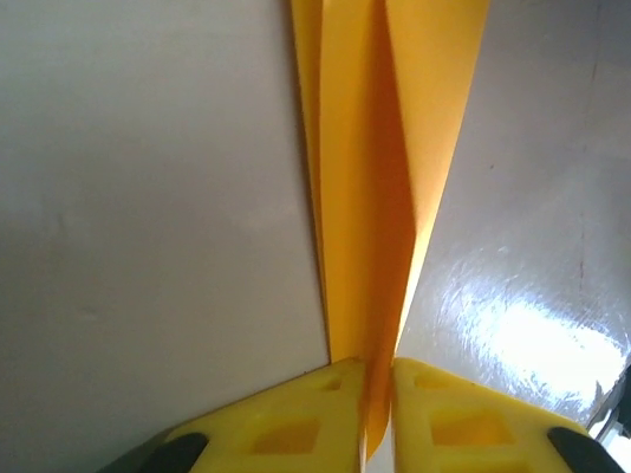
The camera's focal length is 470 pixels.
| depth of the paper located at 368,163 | 7.7 centimeters |
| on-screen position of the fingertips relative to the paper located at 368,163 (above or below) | Below |
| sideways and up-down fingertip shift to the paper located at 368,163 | Left by 0.2 centimeters / up by 4.5 centimeters |
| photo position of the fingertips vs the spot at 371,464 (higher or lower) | Higher |
